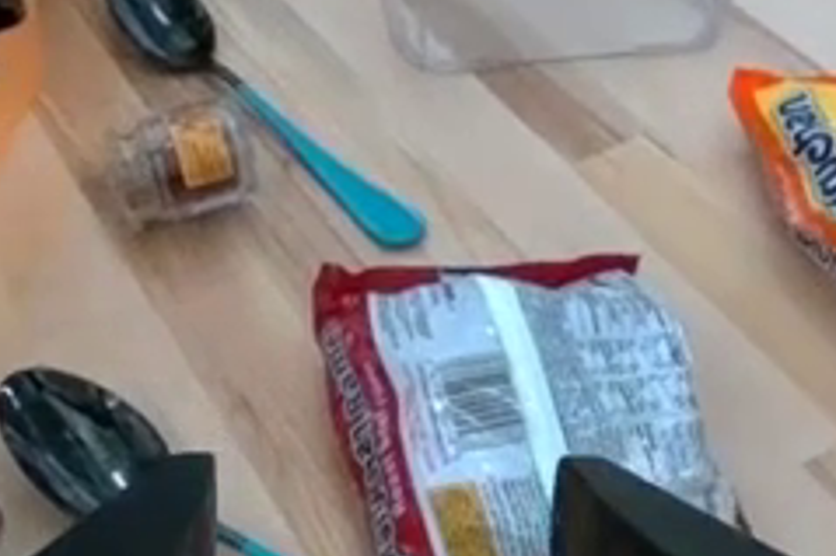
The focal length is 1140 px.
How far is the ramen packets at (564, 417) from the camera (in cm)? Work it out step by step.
Real span ~ 10.5 cm
Opposite edges: (355, 471), (694, 384)
Span in the image = sqrt((694 - 355)**2 + (471 - 384)**2) = 350 px
Distance from the camera = focal length * real span / span in the image = 1140 * 10.5 / 350 = 34.2 cm
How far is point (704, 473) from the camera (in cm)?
32.8
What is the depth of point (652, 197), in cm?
44.8
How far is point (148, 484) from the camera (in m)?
0.097
